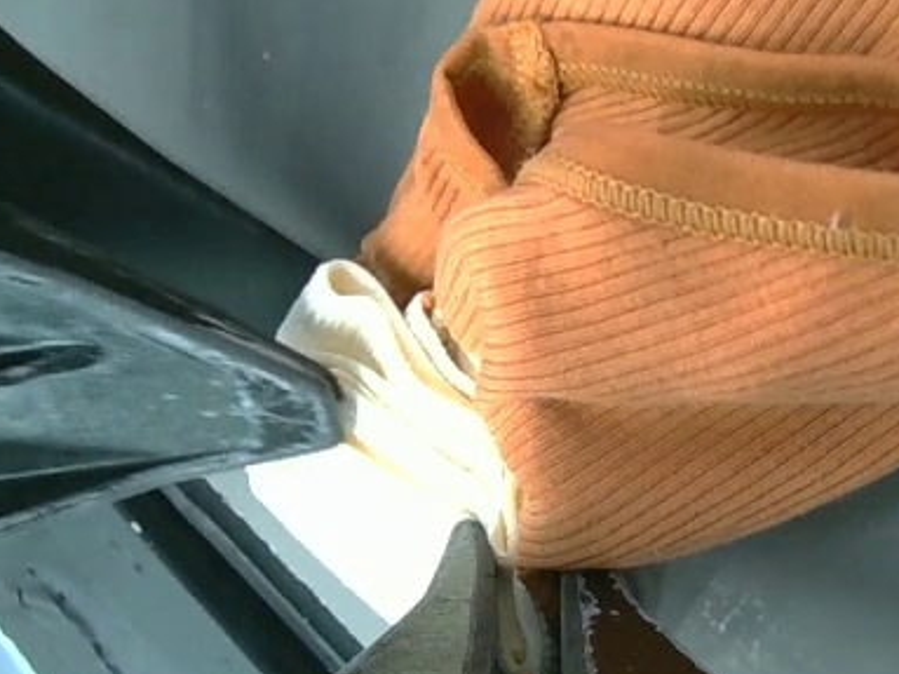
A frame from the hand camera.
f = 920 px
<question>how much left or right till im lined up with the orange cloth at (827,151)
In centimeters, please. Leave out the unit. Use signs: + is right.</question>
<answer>+3.3</answer>
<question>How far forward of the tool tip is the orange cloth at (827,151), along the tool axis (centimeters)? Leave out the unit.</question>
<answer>0.7</answer>
